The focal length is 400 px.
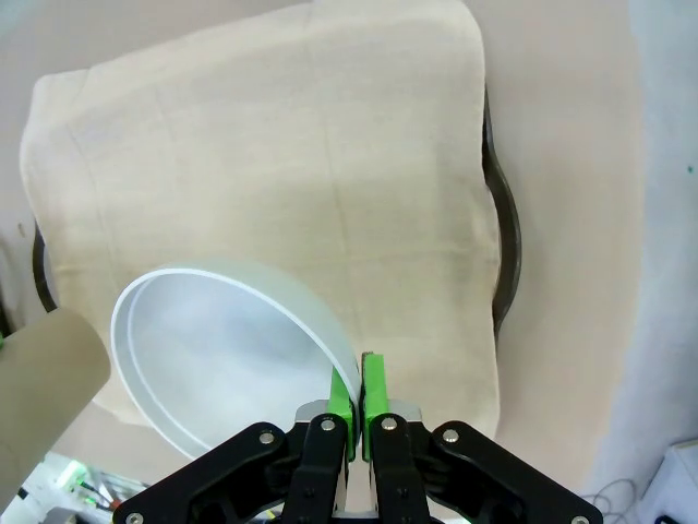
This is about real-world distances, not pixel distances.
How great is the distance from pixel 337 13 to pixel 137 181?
0.641ft

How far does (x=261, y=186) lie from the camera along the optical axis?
0.877 ft

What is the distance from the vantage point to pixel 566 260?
259 millimetres

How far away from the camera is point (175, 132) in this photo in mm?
260

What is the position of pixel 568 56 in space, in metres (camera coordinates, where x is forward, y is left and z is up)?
(0.212, -0.147, 0.144)

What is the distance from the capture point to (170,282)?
0.150 metres

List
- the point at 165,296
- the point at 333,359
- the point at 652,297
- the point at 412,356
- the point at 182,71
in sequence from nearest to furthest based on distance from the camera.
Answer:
the point at 333,359
the point at 165,296
the point at 182,71
the point at 412,356
the point at 652,297

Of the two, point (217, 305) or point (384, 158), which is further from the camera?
point (384, 158)

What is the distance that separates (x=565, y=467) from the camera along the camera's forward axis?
0.322 metres

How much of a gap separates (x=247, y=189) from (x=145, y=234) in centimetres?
10.1

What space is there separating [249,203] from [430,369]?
7.03 inches

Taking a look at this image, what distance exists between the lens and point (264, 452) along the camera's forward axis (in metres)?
0.097

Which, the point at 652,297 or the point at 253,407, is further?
the point at 652,297

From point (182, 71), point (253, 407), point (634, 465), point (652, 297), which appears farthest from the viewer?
point (634, 465)

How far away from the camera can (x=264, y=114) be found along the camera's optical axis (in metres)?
0.247

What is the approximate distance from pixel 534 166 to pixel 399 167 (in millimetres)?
93

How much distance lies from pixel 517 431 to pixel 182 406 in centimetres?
27.9

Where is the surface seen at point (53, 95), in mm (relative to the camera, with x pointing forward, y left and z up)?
(263, 269, 159)

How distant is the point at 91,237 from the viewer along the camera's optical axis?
305 millimetres

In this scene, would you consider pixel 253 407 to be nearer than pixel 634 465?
Yes

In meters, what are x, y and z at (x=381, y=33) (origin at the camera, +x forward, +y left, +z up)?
(0.210, -0.018, 0.143)

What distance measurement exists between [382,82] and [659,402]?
177.5 centimetres

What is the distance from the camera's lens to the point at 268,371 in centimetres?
17.5
